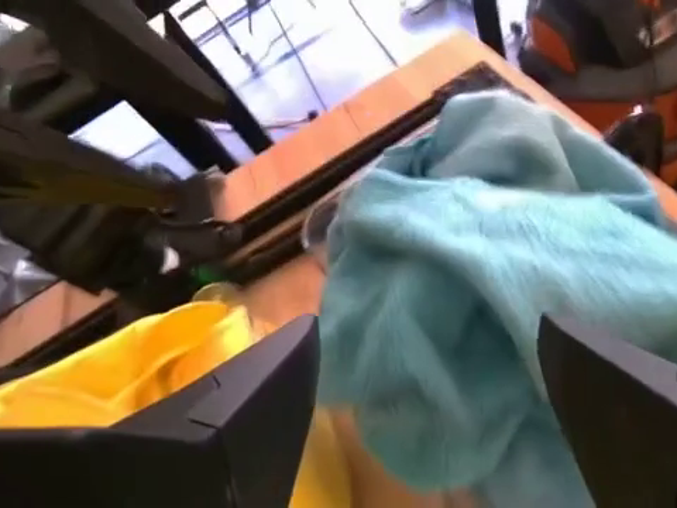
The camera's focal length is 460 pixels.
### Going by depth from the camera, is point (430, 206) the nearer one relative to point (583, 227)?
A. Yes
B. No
B. No

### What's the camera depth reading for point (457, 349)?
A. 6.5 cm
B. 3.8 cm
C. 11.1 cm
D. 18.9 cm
D. 18.9 cm

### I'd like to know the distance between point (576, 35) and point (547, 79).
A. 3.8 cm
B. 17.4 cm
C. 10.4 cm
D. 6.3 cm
C. 10.4 cm

